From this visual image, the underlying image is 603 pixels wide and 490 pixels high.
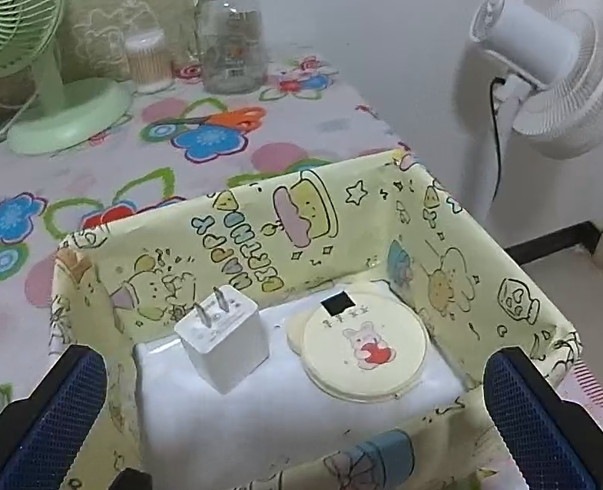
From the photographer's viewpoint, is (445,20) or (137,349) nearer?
(137,349)

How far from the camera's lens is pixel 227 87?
54.0 centimetres

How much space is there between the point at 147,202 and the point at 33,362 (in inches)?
6.91

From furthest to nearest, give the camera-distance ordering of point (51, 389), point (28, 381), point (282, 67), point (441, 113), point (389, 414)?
point (441, 113)
point (282, 67)
point (28, 381)
point (389, 414)
point (51, 389)

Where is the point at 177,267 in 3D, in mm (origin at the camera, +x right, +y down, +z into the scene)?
(-65, 12, 244)

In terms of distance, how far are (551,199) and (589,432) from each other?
122.8 centimetres

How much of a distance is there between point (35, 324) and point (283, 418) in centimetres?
19.5

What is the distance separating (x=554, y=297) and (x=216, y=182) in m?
1.120

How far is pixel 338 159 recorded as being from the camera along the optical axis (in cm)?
42.6

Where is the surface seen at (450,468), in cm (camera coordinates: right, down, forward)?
(5.8, 8.7, 16.3)

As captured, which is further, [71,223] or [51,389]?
[71,223]

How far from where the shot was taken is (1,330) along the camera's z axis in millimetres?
295

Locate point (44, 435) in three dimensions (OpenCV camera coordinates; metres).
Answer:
(-0.050, 0.038, 0.077)

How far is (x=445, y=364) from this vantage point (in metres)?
0.251

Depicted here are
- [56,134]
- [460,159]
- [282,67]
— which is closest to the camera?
[56,134]

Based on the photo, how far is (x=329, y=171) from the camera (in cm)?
24.8

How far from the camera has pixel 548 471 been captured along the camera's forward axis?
0.241 feet

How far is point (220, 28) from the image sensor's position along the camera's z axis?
493mm

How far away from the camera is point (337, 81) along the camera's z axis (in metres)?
0.554

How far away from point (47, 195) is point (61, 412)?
15.69 inches

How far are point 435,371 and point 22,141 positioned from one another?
20.04 inches

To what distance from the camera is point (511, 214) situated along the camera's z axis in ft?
3.673

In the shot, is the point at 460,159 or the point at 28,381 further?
the point at 460,159
